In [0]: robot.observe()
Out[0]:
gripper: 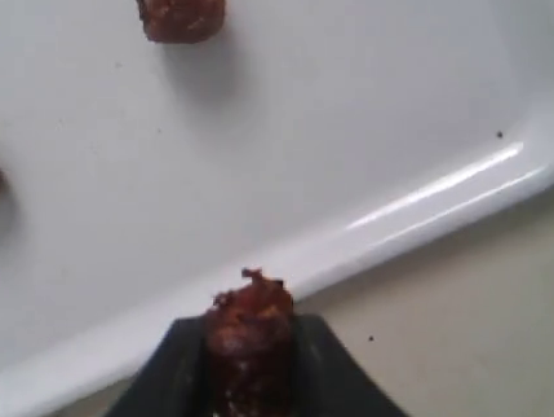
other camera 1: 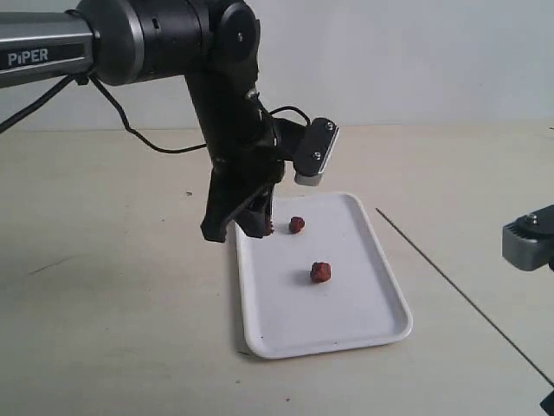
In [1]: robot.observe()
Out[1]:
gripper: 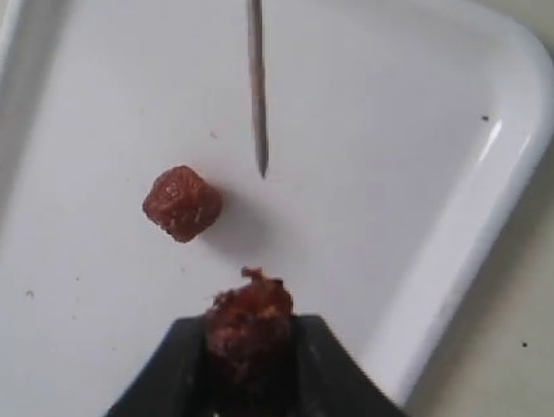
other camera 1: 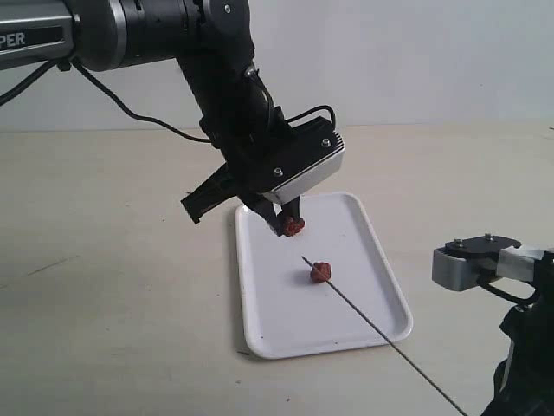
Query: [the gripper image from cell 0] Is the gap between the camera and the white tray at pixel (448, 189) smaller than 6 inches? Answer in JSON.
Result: {"value": false}
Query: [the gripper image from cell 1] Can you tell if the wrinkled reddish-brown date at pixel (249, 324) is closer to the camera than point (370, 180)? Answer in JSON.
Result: {"value": true}
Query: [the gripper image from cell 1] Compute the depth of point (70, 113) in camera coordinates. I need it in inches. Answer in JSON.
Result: {"value_in": 9.6}
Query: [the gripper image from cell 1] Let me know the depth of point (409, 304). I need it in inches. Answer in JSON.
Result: {"value_in": 9.3}
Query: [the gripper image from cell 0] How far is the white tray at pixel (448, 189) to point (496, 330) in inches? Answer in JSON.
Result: {"value_in": 2.1}
